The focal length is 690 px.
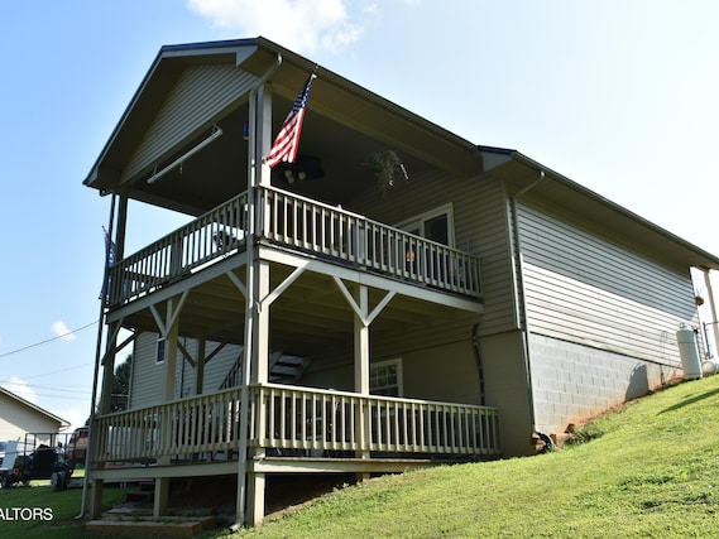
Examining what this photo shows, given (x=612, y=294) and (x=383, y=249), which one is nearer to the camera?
(x=383, y=249)

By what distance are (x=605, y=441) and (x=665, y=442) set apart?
1836 millimetres

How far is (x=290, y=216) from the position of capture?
46.1ft

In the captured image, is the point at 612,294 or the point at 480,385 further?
the point at 612,294

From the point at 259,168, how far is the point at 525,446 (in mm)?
7066

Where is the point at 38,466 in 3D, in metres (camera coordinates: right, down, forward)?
(-10.65, 6.54, 22.73)

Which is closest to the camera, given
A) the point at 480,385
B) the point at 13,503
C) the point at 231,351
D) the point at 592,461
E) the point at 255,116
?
the point at 592,461

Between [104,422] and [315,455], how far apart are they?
4.30 meters

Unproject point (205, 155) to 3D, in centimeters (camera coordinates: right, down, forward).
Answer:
(-343, -253, 1533)

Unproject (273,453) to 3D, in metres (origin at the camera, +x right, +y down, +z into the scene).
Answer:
(-1.54, 3.31, 12.38)

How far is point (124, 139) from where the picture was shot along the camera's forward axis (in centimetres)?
1569

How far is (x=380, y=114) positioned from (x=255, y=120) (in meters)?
2.62

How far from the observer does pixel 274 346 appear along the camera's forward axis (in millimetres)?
16910

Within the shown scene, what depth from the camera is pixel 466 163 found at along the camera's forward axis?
14885 mm

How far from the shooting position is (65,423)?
46.2 meters

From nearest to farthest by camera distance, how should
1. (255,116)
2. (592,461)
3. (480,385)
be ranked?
(592,461) → (255,116) → (480,385)

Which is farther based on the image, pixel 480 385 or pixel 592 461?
pixel 480 385

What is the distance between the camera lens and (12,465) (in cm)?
2263

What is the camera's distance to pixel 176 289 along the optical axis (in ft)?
41.2

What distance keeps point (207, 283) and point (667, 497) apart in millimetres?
8041

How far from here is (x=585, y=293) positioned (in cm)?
1589

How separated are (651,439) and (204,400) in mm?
6688

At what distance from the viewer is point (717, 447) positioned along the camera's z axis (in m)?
8.30
